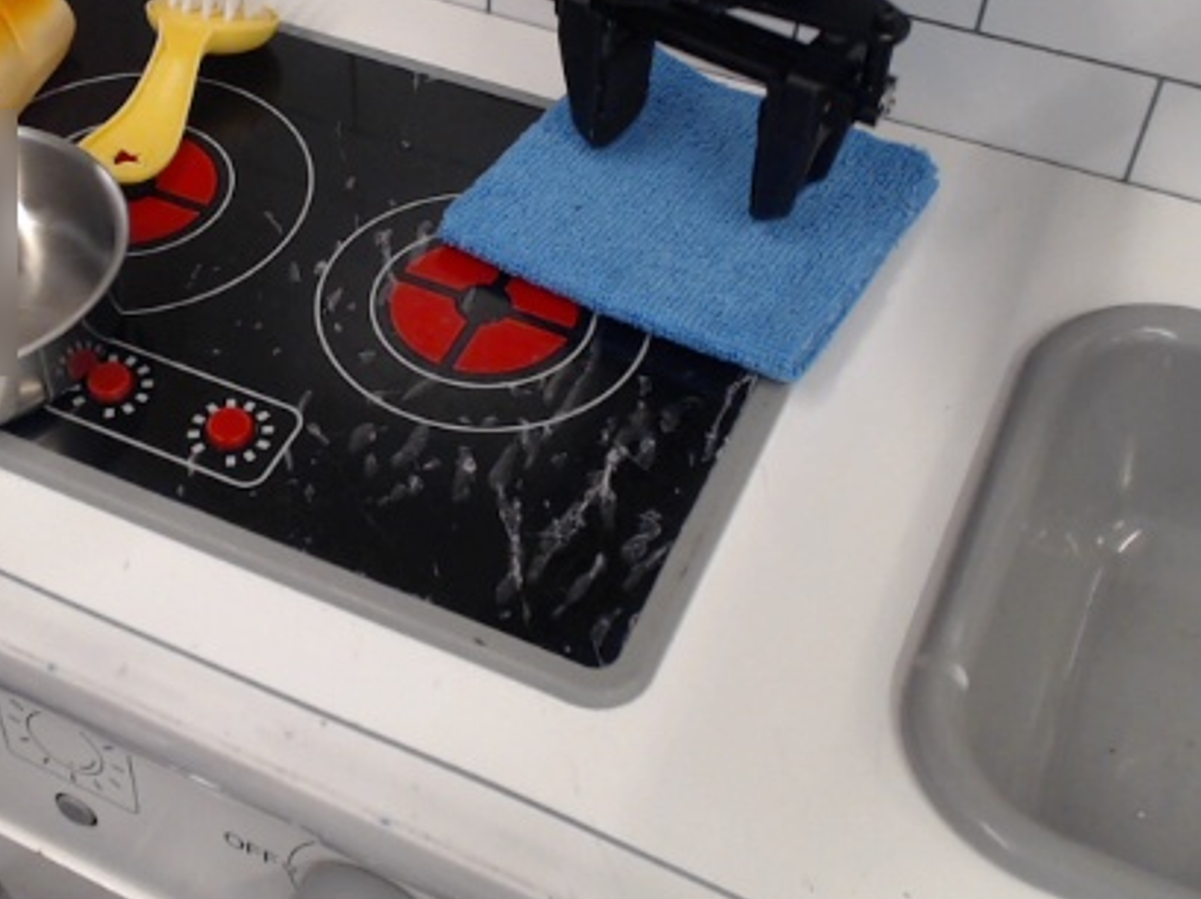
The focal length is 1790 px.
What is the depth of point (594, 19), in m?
0.48
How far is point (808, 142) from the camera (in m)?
0.46
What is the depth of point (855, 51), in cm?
44.8
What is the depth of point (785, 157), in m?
0.46
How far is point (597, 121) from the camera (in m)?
0.50
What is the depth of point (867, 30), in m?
0.43
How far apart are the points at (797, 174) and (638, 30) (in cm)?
5.9
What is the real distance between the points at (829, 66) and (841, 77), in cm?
0.5
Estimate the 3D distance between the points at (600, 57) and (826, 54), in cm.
6.7
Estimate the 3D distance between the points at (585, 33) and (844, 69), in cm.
7.2
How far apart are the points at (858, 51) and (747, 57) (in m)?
0.03
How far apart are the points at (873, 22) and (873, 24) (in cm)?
0.1
